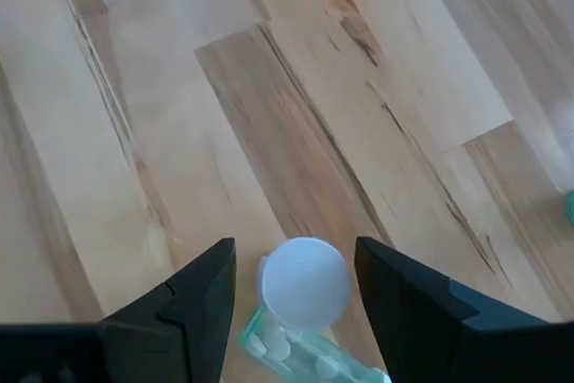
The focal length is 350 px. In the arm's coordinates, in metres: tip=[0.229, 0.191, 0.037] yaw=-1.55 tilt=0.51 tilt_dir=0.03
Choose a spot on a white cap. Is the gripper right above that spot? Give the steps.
White cap: at (305, 286)
Going straight down, the gripper lands at: (299, 251)
Error right in the picture ≈ 0.001 m
Error up in the picture ≈ -0.010 m
Picture right, in the arm's axes = (cos(yaw), sin(yaw)) = (cos(-1.55), sin(-1.55)) = (0.021, -1.000)
Picture up, in the arm's axes = (-sin(yaw), cos(yaw)) = (1.000, 0.021)
Move = error right × picture right + error up × picture up = 0.001 × (0.021, -1.000) + (-0.010) × (1.000, 0.021) = (-0.010, -0.001) m
Goal = tip + move = (0.229, 0.191) + (-0.010, -0.001) = (0.219, 0.190) m
Distance to move = √((-0.010)² + (-0.001)²) = 0.010 m
Lined up (within 0.02 m)? 0.010 < 0.02, so yes
